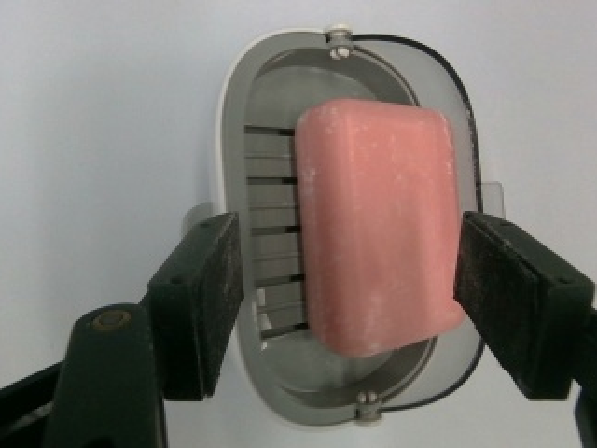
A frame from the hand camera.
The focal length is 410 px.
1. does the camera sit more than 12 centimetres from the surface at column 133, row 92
yes
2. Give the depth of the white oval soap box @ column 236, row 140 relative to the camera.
11.1 centimetres
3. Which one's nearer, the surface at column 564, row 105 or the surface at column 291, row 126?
the surface at column 291, row 126
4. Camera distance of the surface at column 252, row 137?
12.3 centimetres
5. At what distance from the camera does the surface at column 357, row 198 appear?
11.0 centimetres
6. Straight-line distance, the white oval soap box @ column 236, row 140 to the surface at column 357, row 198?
3.7 centimetres
